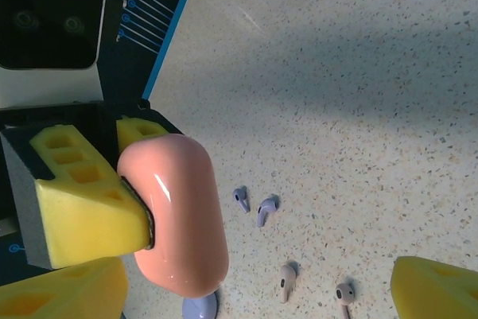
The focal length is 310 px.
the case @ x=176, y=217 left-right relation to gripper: left
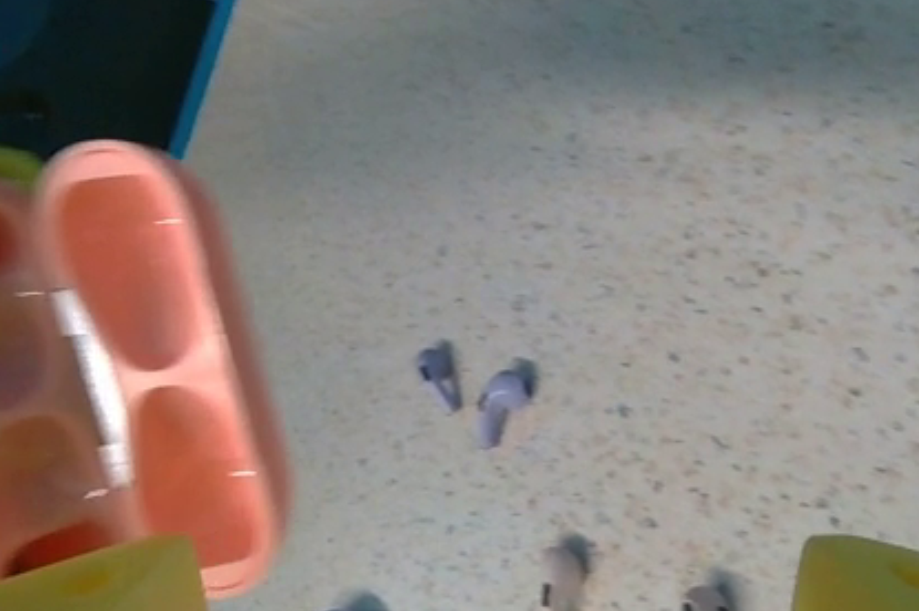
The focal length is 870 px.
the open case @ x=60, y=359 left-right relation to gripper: left
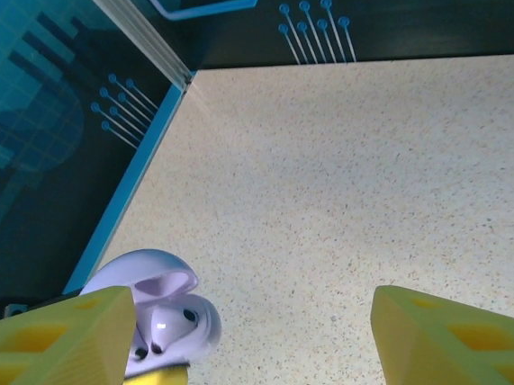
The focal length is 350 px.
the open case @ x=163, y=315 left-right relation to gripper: left
